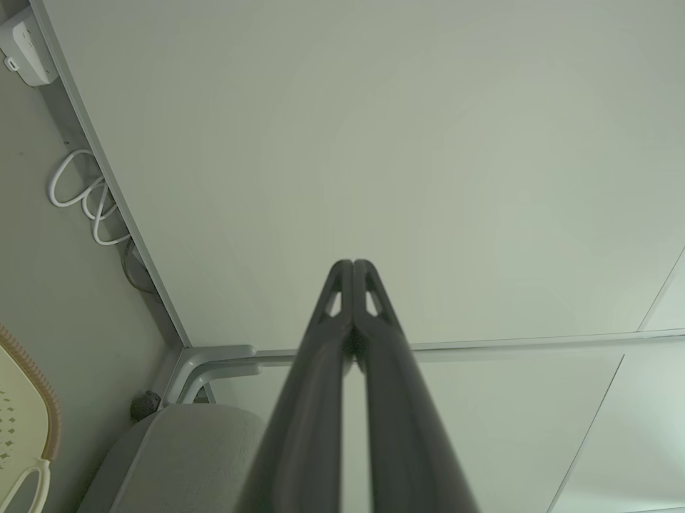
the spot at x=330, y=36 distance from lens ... 20.2 inches
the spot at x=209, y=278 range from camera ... 31.1 inches
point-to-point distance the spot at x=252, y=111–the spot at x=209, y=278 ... 15.2 inches
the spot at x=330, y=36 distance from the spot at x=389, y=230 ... 14.0 inches
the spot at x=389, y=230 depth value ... 27.7 inches
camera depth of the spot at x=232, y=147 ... 24.2 inches
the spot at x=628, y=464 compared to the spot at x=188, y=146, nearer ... The spot at x=188, y=146
